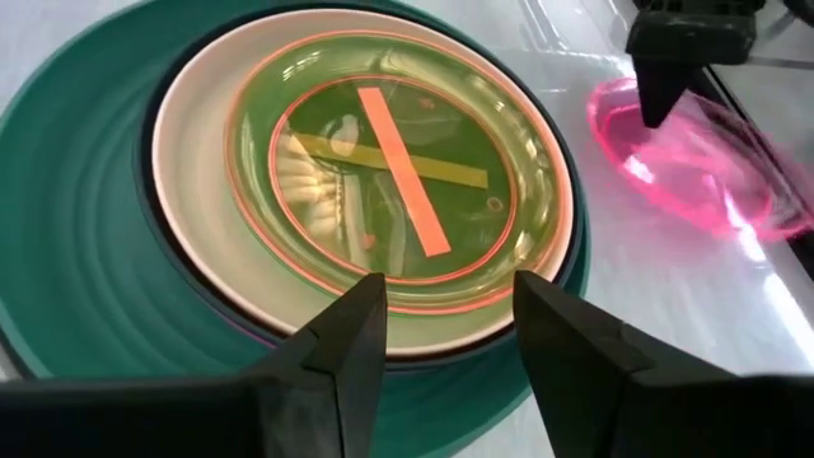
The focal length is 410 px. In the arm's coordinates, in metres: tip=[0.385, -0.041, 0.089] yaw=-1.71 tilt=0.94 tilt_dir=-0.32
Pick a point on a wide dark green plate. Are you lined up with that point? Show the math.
Wide dark green plate: pixel (108, 317)
Spot straight below the gripper: (405, 351)
Gap right in the image ~ -0.107 m
Gap up in the image ~ 0.010 m
Image right, in the arm's axes = (cos(yaw), sin(yaw)) = (cos(-1.71), sin(-1.71)) = (-0.139, -0.990)
Image up, in the arm's axes = (-sin(yaw), cos(yaw)) = (0.990, -0.139)
Move = gap right * image right + gap up * image up = -0.107 * (-0.139, -0.990) + 0.010 * (0.990, -0.139) = (0.025, 0.105) m
Target = tip + move = (0.385, -0.041) + (0.025, 0.105) = (0.410, 0.064) m
Distance to move = sqrt(0.025**2 + 0.105**2) = 0.108 m
Lined up (within 0.02 m)? 0.108 >= 0.02, so no
